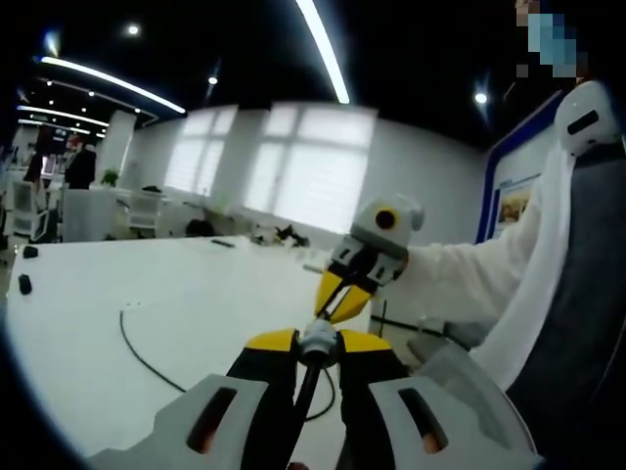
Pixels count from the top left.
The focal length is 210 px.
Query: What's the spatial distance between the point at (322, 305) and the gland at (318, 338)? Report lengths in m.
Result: 0.09
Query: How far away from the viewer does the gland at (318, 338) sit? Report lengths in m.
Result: 0.10
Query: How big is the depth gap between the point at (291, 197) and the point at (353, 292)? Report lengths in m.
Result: 2.46
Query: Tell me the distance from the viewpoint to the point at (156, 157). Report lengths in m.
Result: 3.41
